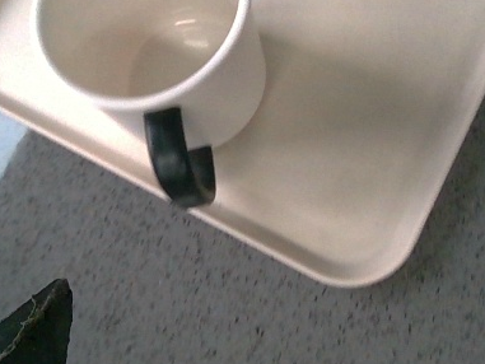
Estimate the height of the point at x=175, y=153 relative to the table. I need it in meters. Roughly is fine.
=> about 0.07 meters
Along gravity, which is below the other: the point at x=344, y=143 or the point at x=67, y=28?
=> the point at x=344, y=143
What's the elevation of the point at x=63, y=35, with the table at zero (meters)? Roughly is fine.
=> about 0.08 meters
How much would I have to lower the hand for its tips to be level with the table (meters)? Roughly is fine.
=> about 0.16 meters
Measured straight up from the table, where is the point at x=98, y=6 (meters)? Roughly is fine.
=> about 0.06 meters
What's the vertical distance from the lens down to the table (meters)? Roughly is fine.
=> about 0.26 meters
